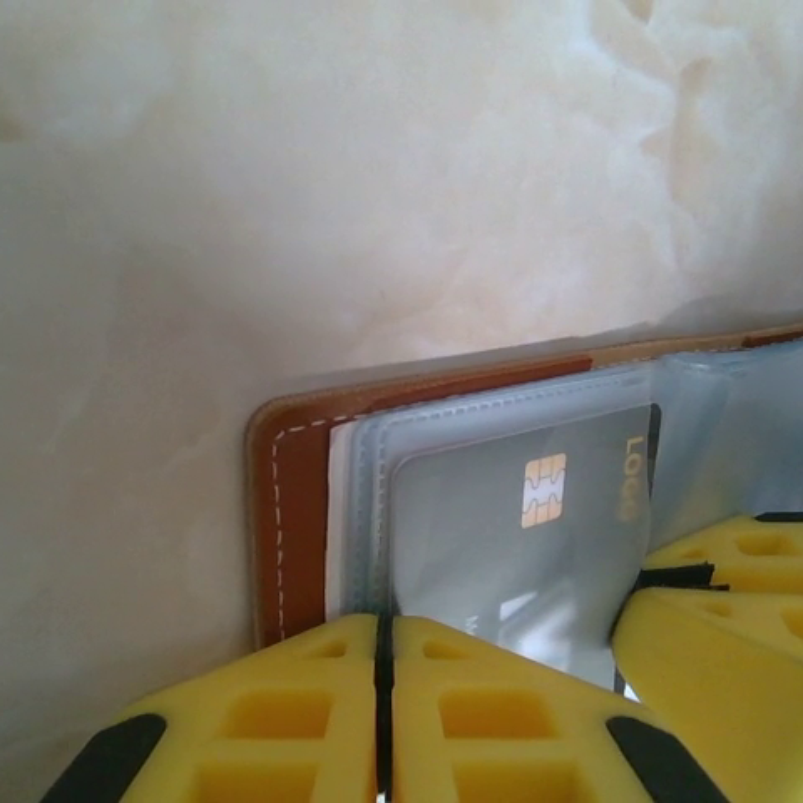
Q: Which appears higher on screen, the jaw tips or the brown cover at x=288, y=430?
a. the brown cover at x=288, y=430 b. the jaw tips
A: a.
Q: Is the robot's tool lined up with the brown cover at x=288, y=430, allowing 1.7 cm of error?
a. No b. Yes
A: a.
